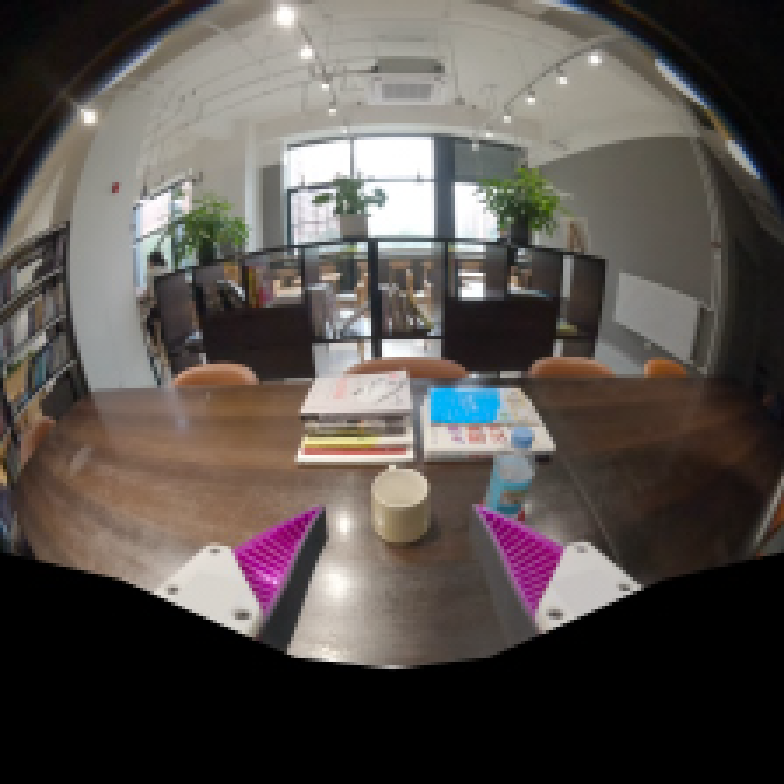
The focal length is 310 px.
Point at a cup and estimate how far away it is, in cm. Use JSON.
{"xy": [397, 495], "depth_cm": 44.7}
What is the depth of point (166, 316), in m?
1.659
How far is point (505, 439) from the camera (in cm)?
61.6
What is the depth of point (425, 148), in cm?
452.4
